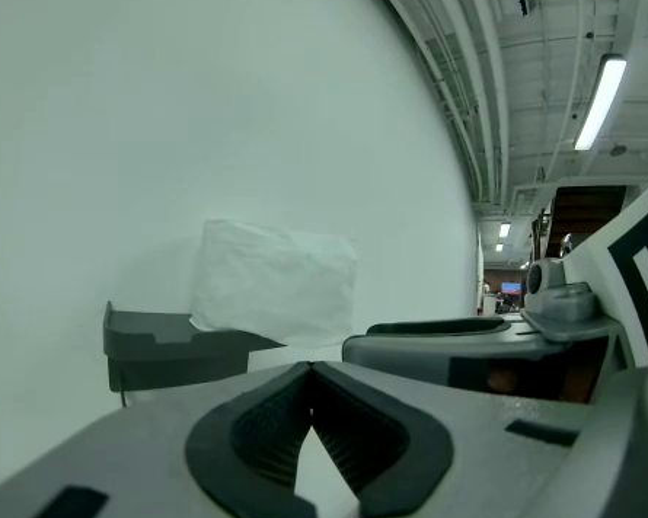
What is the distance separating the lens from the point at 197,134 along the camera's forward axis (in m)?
0.215

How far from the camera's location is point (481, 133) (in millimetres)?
1633

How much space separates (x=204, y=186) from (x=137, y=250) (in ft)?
0.342

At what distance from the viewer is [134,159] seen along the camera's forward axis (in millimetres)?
166

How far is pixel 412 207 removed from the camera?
77.7 centimetres

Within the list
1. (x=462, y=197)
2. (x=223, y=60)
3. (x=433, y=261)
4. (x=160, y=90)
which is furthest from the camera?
(x=462, y=197)

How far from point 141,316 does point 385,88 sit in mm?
894

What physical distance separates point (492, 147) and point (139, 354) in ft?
8.626

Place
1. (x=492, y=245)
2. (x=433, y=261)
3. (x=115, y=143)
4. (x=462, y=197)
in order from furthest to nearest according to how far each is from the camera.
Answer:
(x=492, y=245), (x=462, y=197), (x=433, y=261), (x=115, y=143)

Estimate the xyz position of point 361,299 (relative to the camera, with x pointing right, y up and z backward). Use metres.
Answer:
(0.088, -0.093, -0.502)

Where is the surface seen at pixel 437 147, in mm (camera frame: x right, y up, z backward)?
(712, 685, -1209)

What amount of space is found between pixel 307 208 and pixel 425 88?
1468 millimetres

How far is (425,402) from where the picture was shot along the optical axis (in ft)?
0.211

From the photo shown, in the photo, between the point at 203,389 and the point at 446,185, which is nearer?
the point at 203,389

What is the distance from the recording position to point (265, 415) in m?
0.067

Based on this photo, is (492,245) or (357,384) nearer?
(357,384)

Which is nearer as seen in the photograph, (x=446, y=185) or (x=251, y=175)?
(x=251, y=175)

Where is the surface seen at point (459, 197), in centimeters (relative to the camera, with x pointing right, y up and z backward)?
(123.6, 55.6, -181.1)

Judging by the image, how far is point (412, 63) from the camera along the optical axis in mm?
1005

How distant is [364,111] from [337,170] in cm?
25.1

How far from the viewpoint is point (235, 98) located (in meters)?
0.247

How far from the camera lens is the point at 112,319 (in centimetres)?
12.7

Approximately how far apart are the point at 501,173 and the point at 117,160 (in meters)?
3.132
